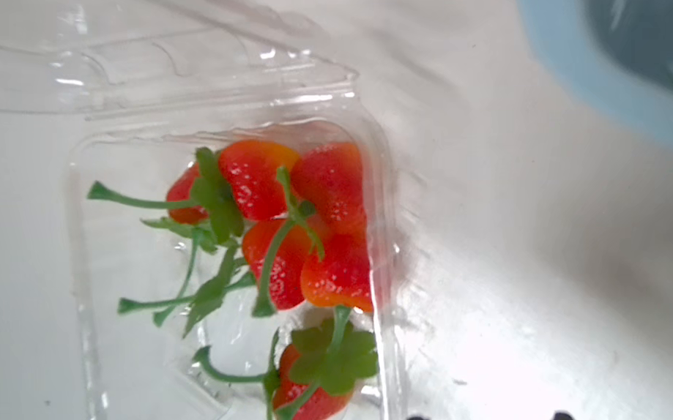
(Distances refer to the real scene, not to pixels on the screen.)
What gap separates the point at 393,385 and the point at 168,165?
10.3 centimetres

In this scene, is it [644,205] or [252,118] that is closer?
[644,205]

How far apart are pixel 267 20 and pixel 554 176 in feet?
0.336

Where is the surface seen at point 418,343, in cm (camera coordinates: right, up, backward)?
(2.7, -3.9, -15.7)

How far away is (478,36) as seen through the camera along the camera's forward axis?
137mm

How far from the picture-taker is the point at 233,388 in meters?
0.188

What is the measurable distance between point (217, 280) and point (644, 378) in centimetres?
13.9

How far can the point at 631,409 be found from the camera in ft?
0.427

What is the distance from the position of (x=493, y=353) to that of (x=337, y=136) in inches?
3.12

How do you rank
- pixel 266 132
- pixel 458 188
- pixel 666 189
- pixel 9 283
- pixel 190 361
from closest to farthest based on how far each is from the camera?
pixel 666 189, pixel 458 188, pixel 266 132, pixel 190 361, pixel 9 283

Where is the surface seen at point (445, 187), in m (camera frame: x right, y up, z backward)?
(0.034, 0.006, -0.147)

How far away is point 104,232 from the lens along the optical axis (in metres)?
0.203

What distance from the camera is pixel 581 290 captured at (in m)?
0.133

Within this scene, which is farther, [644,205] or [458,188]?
[458,188]

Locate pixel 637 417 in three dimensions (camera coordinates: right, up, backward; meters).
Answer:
(0.087, -0.057, -0.130)

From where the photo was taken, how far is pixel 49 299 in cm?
21.8

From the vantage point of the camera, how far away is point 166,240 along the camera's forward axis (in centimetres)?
19.3

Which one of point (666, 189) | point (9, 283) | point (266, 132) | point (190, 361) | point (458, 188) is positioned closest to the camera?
point (666, 189)

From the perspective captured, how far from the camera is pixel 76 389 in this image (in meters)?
0.218

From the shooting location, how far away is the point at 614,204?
4.95 inches

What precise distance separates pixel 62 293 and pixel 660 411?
0.682 feet

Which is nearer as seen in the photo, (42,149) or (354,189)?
(354,189)

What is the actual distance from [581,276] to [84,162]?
17.4 cm
